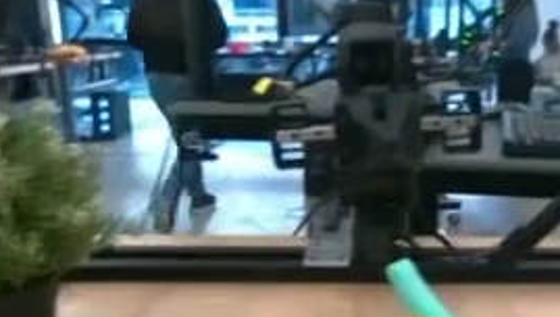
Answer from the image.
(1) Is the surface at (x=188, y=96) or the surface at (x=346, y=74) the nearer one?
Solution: surface at (x=346, y=74)
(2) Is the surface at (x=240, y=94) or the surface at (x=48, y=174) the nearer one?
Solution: surface at (x=48, y=174)
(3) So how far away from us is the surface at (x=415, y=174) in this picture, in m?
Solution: 0.738
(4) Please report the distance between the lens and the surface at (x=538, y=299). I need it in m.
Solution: 0.675
